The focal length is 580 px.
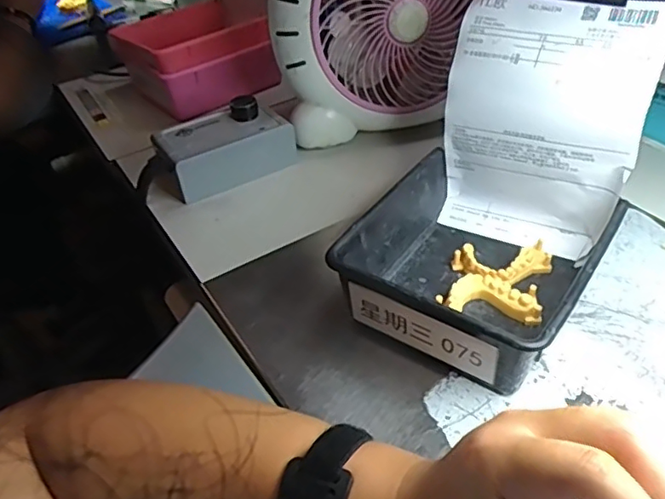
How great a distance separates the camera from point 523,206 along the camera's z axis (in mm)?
500

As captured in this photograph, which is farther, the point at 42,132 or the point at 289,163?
the point at 42,132

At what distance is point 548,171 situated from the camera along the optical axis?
459 millimetres

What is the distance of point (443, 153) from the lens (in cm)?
50.8

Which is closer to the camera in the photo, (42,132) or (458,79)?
(458,79)

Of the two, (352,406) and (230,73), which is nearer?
(352,406)

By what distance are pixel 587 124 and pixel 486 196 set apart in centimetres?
11.6

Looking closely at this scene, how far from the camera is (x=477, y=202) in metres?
0.524

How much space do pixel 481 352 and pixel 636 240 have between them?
0.717ft

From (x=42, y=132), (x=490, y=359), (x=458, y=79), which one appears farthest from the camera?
(x=42, y=132)

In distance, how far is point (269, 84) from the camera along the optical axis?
2.612 ft

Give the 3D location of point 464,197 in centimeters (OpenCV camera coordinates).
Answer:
(12.2, -4.7, 53.0)

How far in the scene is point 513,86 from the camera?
441mm

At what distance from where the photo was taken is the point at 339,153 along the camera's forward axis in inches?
25.71

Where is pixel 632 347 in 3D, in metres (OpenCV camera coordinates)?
(0.214, 0.070, 0.407)

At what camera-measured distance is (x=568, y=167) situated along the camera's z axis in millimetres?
447

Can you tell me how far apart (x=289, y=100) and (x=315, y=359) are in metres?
0.439

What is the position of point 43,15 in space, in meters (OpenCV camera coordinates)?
(-0.503, -0.407, 1.019)

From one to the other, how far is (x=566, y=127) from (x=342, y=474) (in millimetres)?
303

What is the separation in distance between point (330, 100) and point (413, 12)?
0.398 ft

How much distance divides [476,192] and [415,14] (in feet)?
0.636

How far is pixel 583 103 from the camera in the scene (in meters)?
0.418

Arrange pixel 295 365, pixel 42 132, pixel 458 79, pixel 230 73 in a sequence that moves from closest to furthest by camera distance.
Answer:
pixel 295 365 → pixel 458 79 → pixel 230 73 → pixel 42 132
